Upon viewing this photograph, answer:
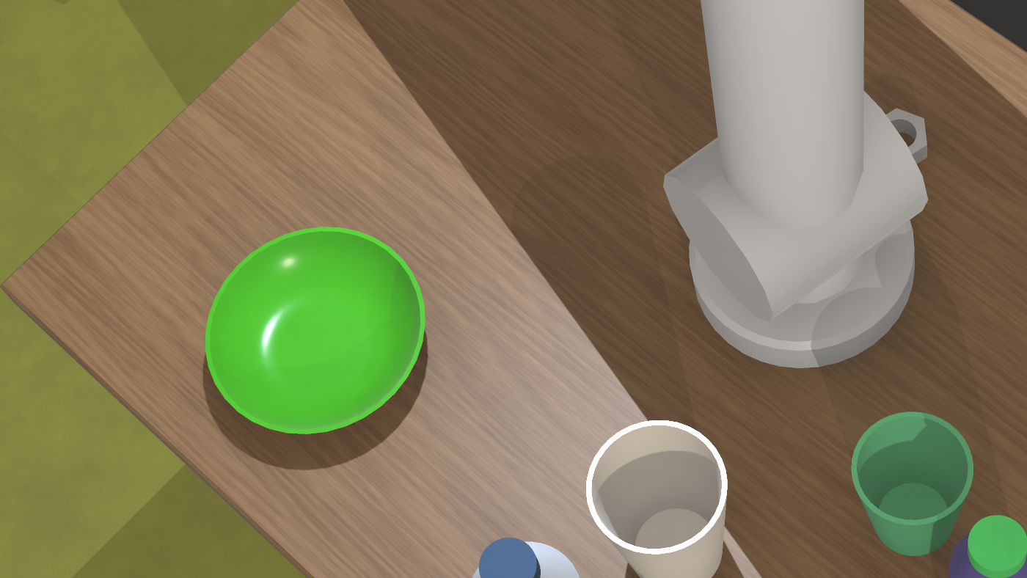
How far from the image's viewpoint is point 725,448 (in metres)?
1.372

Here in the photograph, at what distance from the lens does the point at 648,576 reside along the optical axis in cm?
130.7

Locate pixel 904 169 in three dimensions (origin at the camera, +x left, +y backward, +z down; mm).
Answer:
(-217, -1281, -67)

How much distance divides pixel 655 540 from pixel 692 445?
0.326ft

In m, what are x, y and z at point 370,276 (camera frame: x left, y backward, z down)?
(0.090, -1.445, -0.008)

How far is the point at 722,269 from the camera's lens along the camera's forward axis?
1.334 m

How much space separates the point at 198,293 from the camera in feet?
4.838

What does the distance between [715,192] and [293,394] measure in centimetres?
31.7

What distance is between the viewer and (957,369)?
136.9 cm

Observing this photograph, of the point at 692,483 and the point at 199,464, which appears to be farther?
the point at 199,464

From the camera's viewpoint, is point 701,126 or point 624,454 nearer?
point 624,454

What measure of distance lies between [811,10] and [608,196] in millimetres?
415

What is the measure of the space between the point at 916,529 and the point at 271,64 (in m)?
0.551

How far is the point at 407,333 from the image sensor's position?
4.660 feet

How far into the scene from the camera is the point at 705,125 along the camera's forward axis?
1465mm

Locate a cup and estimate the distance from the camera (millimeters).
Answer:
(912, 480), 1337 millimeters

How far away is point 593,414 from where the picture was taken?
1395 mm

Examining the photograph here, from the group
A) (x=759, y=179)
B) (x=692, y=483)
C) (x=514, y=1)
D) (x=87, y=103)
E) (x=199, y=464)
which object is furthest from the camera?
(x=87, y=103)
